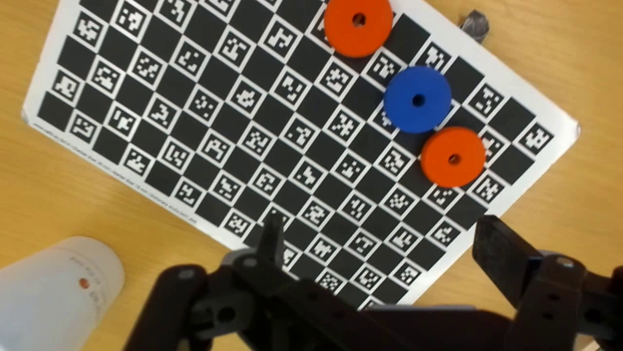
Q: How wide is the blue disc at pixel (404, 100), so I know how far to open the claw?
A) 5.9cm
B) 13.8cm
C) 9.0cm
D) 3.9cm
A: D
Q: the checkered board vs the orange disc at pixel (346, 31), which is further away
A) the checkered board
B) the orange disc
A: A
